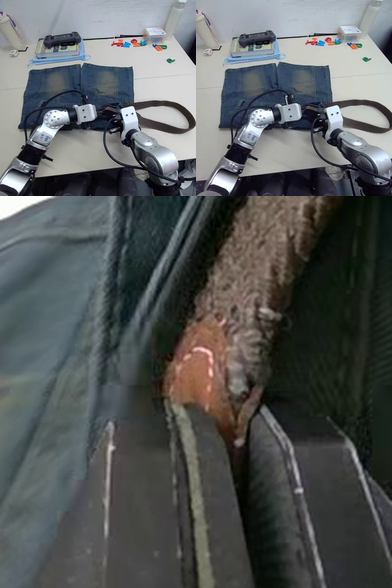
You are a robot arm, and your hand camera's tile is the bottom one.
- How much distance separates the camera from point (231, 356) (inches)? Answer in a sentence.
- Measured from the camera, point (231, 356) is 3.8 inches away.
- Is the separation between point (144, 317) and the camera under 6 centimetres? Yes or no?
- no
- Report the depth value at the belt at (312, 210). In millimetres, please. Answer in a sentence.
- The belt at (312, 210) has a depth from the camera of 103 millimetres.
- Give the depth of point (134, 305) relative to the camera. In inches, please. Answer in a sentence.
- From the lens, point (134, 305) is about 4.9 inches away.
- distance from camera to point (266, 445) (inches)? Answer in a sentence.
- The camera sees point (266, 445) at a depth of 3.2 inches.
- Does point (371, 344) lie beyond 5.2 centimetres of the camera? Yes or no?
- yes
